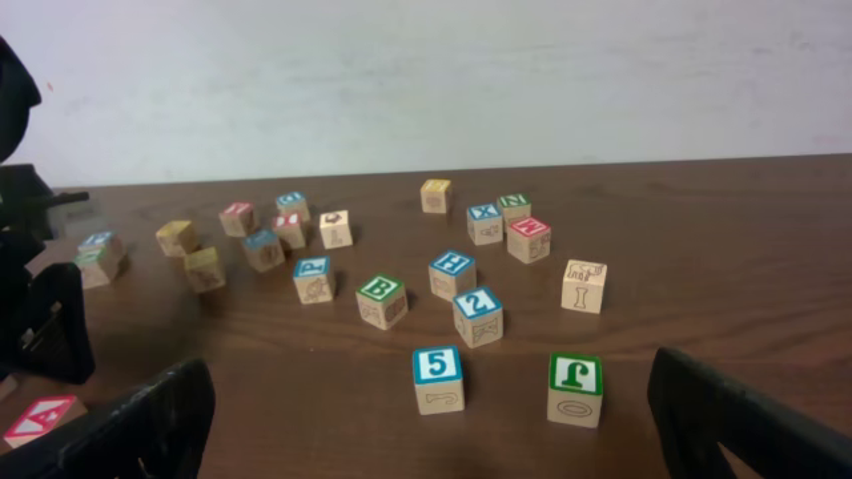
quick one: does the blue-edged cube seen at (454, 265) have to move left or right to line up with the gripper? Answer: left
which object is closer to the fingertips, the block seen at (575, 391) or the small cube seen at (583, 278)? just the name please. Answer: the block
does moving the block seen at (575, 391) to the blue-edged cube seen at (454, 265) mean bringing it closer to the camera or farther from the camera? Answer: farther
